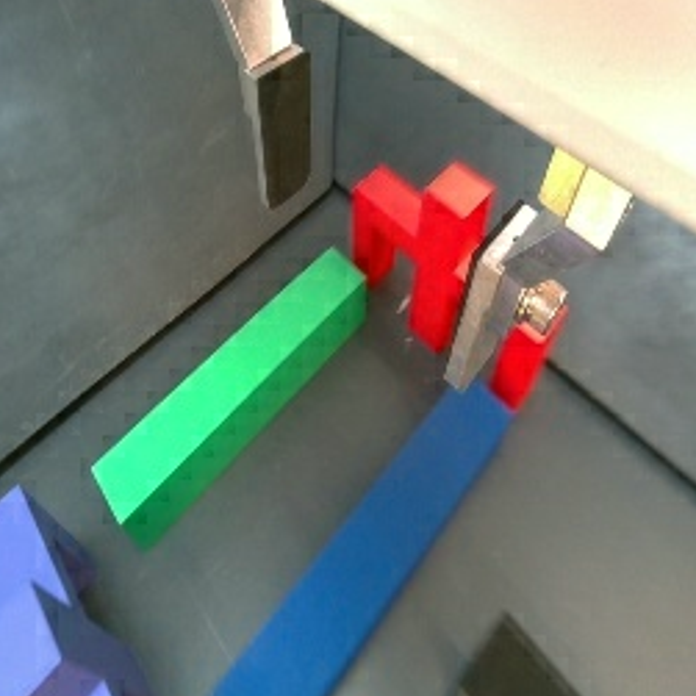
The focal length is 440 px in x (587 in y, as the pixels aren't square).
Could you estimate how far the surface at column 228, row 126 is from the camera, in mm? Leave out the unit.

361

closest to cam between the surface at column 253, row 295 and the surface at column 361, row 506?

surface at column 361, row 506

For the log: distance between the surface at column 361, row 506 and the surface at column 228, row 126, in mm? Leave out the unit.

261

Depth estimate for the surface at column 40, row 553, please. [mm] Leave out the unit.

196

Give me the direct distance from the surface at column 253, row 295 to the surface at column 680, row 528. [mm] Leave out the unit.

321

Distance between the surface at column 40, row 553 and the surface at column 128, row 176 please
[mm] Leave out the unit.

210

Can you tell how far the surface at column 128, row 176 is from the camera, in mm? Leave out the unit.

320

